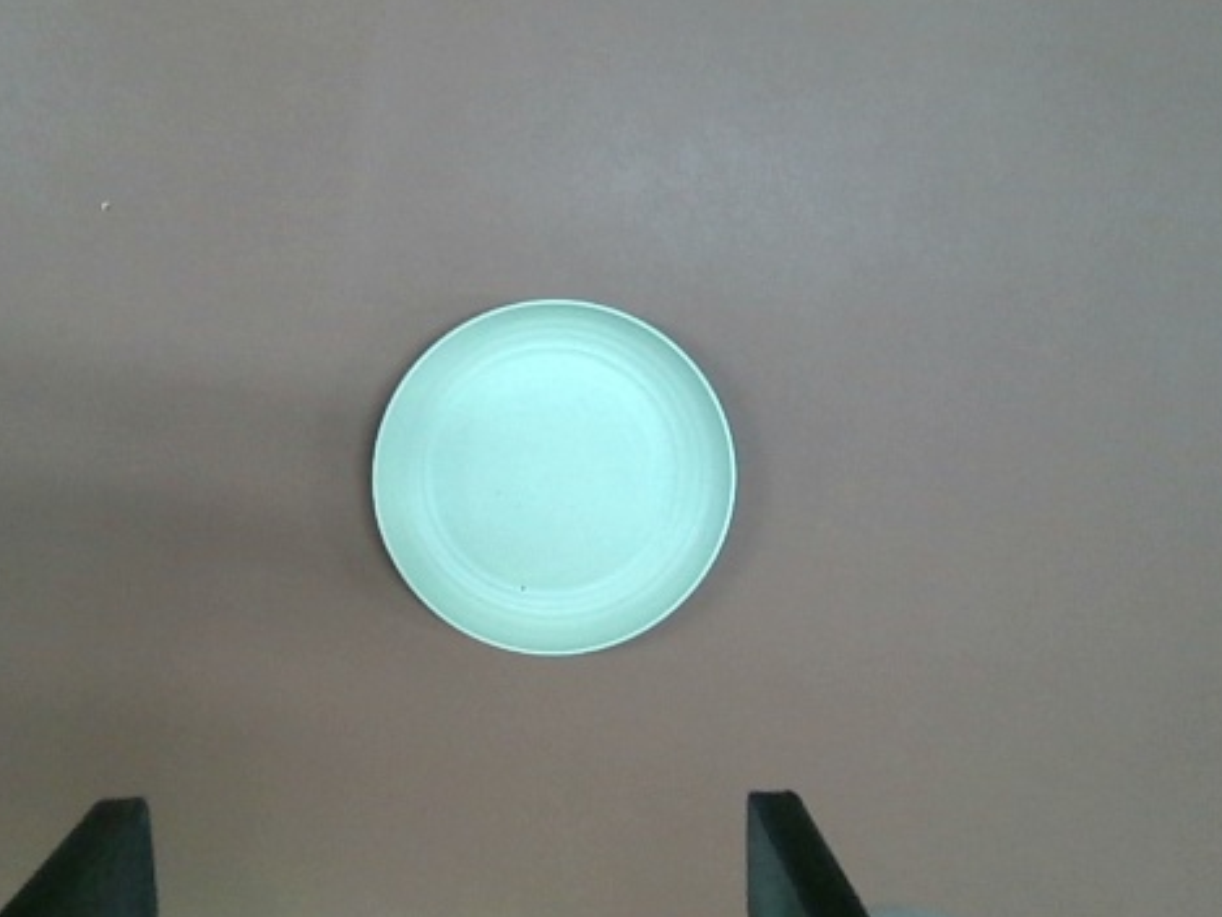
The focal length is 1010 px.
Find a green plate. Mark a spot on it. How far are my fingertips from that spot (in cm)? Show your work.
Where the fingertips would meet: pixel (450, 814), depth ≈ 16.4 cm
Green plate: pixel (553, 462), depth ≈ 64.0 cm
Forward = object depth - fingertip depth = 64.0 - 16.4 = 47.6 cm
Right of the fingertips ≈ 3.4 cm
Down from the fingertips ≈ -5.0 cm
Straight-line distance = √(forward² + right² + down²) = √(47.6² + 3.4² + (-5.0)²) = 48.0 cm
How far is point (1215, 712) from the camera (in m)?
0.665
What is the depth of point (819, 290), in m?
0.623
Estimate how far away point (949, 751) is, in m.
0.672
